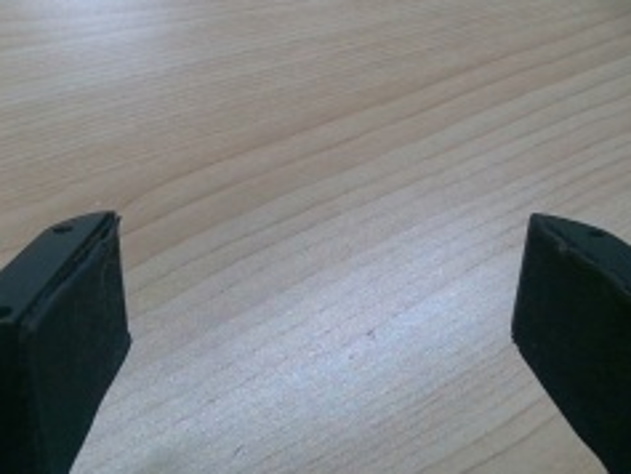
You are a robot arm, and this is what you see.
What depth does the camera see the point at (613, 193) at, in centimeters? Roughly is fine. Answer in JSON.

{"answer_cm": 22}

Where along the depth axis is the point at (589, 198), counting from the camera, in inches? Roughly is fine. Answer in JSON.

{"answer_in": 8}

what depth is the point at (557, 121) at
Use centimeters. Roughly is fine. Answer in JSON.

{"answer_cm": 23}

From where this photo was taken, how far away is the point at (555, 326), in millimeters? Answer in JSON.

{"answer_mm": 97}

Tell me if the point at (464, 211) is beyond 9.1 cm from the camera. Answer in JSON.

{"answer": true}

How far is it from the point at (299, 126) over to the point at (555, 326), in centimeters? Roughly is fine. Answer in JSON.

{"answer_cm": 13}

